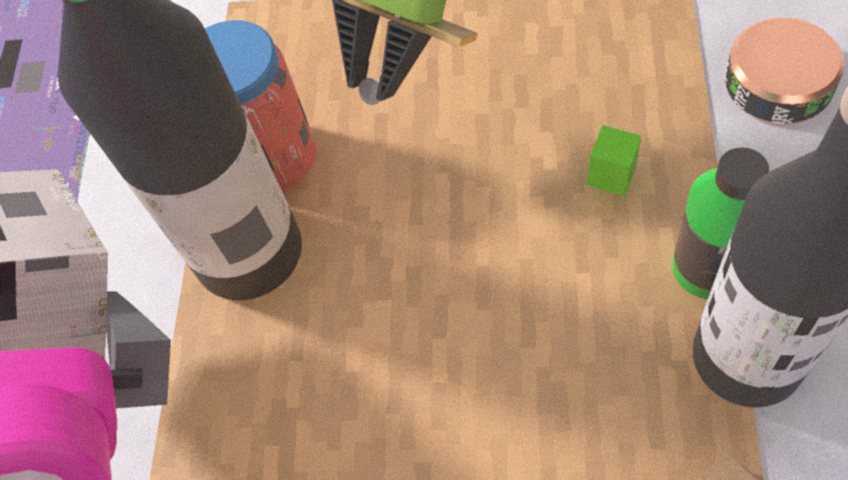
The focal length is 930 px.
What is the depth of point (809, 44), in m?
0.723
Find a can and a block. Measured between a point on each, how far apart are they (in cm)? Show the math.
Can: at (783, 70), depth ≈ 71.5 cm
Block: at (613, 160), depth ≈ 68.2 cm
Difference in the image plane ≈ 15.5 cm
Depth difference = 71.5 - 68.2 = 3.3 cm
Distance = √(difference in the image plane² + depth difference²) = √(15.5² + 3.3²) = 15.8 cm
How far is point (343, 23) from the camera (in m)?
0.639
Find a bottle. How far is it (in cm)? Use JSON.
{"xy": [713, 218], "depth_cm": 58.5}
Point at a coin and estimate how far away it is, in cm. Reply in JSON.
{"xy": [369, 91], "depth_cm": 66.4}
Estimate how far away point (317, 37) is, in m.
0.826
